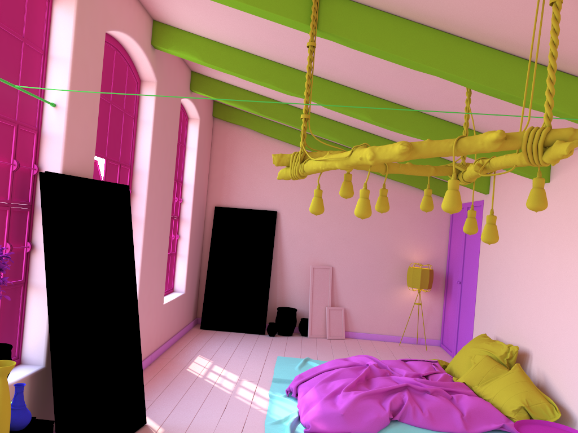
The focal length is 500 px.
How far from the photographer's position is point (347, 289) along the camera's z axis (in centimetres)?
917

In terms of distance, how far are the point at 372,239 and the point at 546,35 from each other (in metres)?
6.25

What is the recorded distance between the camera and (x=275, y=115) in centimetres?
738

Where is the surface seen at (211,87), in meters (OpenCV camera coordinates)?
(-1.15, -2.01, 7.42)

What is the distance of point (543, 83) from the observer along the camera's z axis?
136 inches

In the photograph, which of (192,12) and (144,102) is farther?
(144,102)

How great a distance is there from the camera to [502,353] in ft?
18.5

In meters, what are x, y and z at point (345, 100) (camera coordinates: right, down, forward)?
(0.62, -1.34, 5.51)

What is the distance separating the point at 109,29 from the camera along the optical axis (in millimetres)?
4508

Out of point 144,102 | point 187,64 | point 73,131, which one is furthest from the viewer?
point 187,64

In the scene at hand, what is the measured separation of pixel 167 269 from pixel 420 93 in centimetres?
480

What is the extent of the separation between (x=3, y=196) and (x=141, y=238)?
2.45 metres

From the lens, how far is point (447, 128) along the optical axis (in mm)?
5465

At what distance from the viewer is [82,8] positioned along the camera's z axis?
3.97m

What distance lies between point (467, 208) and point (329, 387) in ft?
14.2

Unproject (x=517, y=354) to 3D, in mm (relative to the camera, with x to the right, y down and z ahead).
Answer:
(2531, 1472, 5548)

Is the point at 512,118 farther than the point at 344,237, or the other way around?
the point at 344,237

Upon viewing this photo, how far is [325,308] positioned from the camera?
29.6 ft

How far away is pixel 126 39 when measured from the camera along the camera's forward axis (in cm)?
510

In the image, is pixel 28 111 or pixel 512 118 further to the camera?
pixel 512 118

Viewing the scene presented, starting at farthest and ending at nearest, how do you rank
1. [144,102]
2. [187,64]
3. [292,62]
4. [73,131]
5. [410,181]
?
[410,181], [187,64], [144,102], [292,62], [73,131]

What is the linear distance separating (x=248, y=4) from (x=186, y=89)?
3910 mm

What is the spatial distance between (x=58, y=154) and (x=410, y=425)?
3.84 meters
